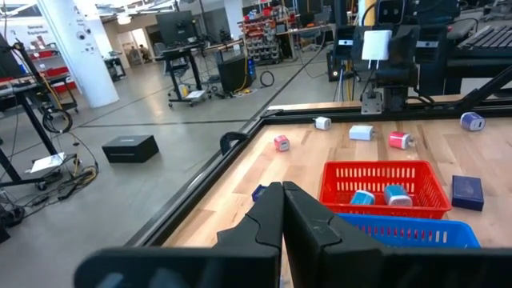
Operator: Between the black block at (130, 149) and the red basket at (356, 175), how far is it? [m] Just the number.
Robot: 2.75
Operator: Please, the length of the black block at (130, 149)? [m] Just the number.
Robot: 0.62
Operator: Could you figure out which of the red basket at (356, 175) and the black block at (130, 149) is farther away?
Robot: black block
